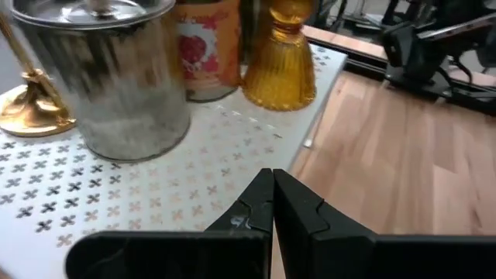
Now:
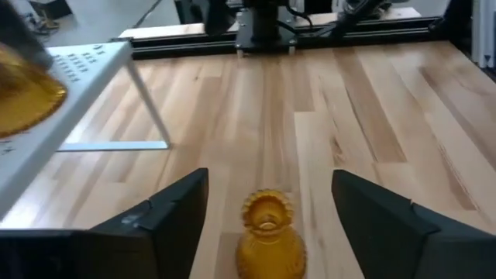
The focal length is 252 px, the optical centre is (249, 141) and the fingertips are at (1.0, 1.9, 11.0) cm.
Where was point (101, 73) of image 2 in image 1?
[333, 80]
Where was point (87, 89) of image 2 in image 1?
[327, 92]
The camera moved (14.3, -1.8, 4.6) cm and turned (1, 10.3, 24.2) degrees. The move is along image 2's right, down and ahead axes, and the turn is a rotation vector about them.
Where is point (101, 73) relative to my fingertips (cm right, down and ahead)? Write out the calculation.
Same point in image 1: (333, 80)
Lens distortion: small
Without the rotation = (333, 80) rotated by (-1, -10.3, -24.2) degrees = (256, 68)
Disparity in x = 256 - 101 = 155 px
Pixels from centre = 256 - 249 = 7 px
Depth = (focal length · move right - pixels from centre · move ahead) / disparity = (252 · 14.3 - 7 · 4.6) / 155 = (3603.6 - 32.2) / 155 = 3571.4 / 155 = 23.0 cm
Right of the camera ≈ -13.7 cm
Down from the camera ≈ -6.3 cm
From the fingertips = (right, down, depth) - fingertips = (-13.7, -6.3, 23.0) - (1.0, 1.9, 11.0) = (-14.7, -8.2, 12.0) cm
Would closing now pinch that exact spot? no
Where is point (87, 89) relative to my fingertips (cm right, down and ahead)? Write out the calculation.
Same point in image 1: (327, 92)
Lens distortion: small
Without the rotation = (327, 92) rotated by (-1, -10.3, -24.2) degrees = (256, 80)
Disparity in x = 256 - 87 = 169 px
Pixels from centre = 256 - 249 = 7 px
Depth = (focal length · move right - pixels from centre · move ahead) / disparity = (252 · 14.3 - 7 · 4.6) / 169 = (3603.6 - 32.2) / 169 = 3571.4 / 169 = 21.1 cm
Right of the camera = (x - centre x) · depth / focal length = (87 - 249) · 21.1 / 252 = -13.6 cm
Down from the camera = (y - centre y) · depth / focal length = (89 - 141) · 21.1 / 252 = -4.4 cm
From the fingertips = (right, down, depth) - fingertips = (-13.6, -4.4, 21.1) - (1.0, 1.9, 11.0) = (-14.6, -6.3, 10.1) cm
Would closing now pinch that exact spot? no
